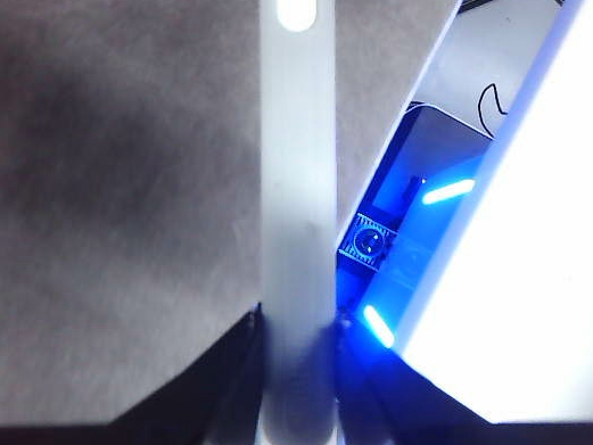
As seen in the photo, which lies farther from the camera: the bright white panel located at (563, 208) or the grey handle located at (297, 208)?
The bright white panel
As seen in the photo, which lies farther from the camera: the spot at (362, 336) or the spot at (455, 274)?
The spot at (455, 274)
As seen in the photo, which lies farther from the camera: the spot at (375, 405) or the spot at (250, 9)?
The spot at (250, 9)
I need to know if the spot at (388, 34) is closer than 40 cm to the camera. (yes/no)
Yes
